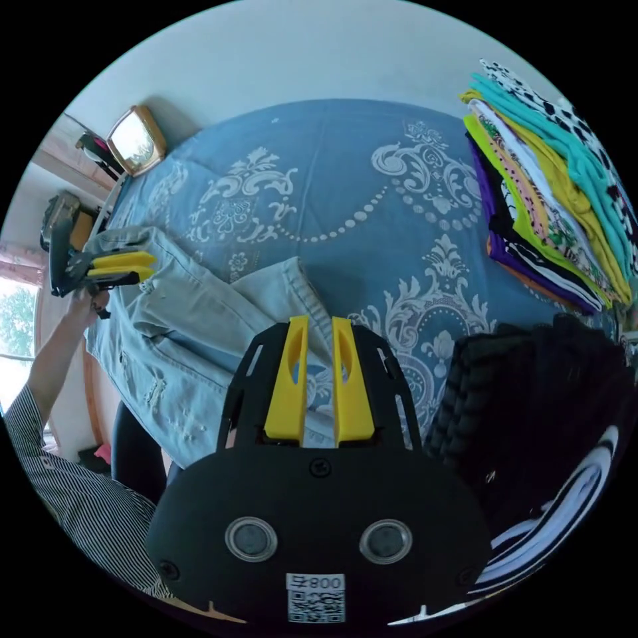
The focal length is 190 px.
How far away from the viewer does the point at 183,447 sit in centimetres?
24.8

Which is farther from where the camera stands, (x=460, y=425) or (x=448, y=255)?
(x=448, y=255)

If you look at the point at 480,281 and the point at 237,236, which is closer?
the point at 480,281

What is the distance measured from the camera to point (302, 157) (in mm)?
269

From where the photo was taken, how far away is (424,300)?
21.3 cm

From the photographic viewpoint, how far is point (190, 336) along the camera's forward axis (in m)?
0.239

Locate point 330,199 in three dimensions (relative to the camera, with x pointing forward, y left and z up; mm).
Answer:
(252, -13, 194)

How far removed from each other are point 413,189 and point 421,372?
273 millimetres

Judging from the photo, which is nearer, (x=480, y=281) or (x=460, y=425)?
(x=460, y=425)

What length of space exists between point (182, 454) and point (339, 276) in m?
0.426

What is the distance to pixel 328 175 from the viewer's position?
0.841 feet

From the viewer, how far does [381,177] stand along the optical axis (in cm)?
23.9

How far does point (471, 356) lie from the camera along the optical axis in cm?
13.9

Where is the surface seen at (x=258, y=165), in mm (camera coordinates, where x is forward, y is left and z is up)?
(288, 131, 327)

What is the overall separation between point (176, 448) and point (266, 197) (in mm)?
501

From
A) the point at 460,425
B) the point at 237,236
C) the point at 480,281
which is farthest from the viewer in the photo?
the point at 237,236

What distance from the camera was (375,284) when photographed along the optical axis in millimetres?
226

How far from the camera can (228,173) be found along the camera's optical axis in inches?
11.90

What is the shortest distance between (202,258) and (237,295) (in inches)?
5.65

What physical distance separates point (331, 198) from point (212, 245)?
223 mm

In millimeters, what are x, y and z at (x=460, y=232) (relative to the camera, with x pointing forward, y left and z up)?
(210, -202, 134)

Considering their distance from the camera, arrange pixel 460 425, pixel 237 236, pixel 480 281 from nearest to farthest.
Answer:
1. pixel 460 425
2. pixel 480 281
3. pixel 237 236

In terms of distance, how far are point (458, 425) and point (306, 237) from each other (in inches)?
11.62
